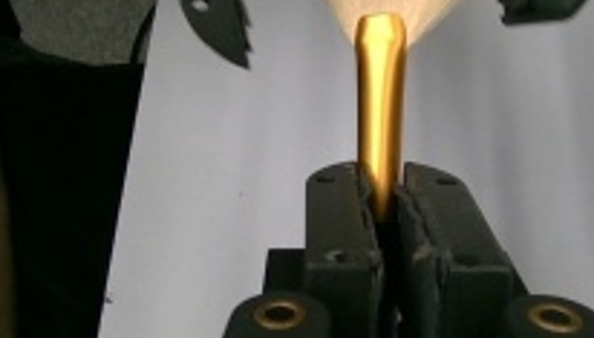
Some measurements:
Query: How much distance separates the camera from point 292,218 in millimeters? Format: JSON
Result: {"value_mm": 222}
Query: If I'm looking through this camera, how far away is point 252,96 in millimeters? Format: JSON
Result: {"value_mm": 249}
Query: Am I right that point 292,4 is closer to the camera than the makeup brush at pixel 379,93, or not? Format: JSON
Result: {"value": false}
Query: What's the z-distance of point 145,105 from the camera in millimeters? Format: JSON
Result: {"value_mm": 252}
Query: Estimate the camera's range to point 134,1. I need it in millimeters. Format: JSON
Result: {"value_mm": 1092}
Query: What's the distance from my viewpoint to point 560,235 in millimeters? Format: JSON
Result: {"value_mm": 207}
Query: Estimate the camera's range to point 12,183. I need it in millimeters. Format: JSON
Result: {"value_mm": 357}
